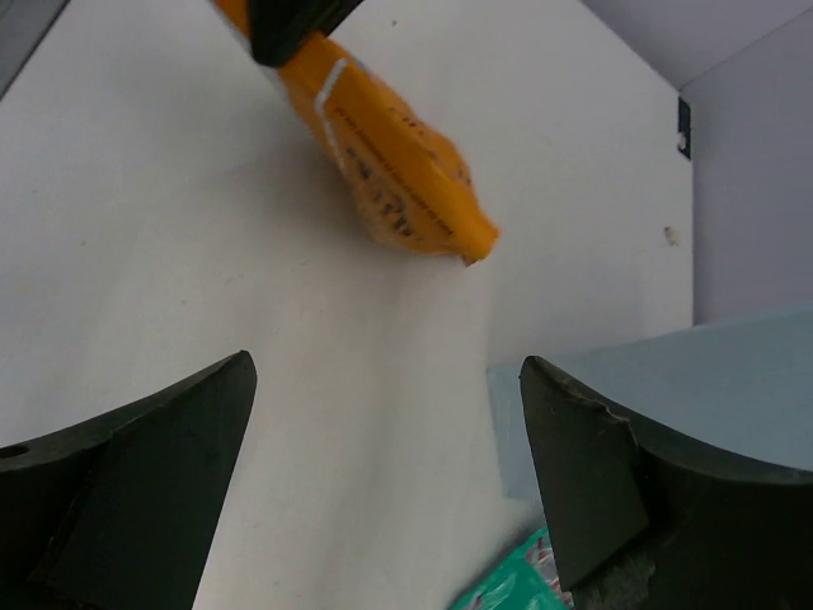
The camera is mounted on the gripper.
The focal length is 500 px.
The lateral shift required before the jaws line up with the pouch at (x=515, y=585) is 8.9 centimeters to the right.
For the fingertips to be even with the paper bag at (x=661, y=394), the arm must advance 7.0 centimeters.
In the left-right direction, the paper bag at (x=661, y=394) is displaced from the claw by 16.0 centimeters to the right.
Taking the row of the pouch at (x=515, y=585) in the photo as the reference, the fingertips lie above it.
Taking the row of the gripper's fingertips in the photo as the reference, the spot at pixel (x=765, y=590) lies below it.
